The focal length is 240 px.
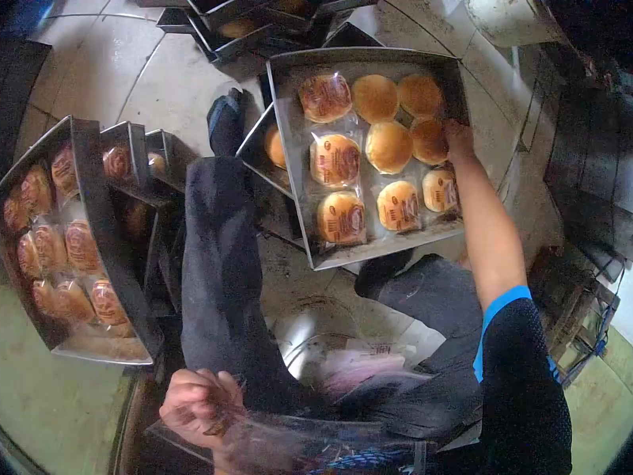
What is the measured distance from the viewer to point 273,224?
637mm

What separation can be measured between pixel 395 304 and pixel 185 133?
687mm

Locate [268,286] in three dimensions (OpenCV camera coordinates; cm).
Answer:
(-13.8, 13.9, 68.1)

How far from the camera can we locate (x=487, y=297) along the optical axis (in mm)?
267

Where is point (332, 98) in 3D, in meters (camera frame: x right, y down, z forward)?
(0.030, -0.252, 0.391)

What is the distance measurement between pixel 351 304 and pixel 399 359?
1.332 feet

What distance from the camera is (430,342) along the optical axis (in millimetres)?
913

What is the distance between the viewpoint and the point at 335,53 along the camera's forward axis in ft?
1.223

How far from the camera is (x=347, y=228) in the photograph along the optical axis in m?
0.481

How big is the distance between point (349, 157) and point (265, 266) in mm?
389

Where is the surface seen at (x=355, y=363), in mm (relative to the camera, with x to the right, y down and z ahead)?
(63, 202, 351)

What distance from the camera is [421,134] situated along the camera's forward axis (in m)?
0.462

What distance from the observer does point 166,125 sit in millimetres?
494

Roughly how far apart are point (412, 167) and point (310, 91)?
0.905 ft

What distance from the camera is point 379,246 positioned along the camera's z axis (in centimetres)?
52.2

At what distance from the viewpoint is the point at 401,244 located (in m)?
0.518
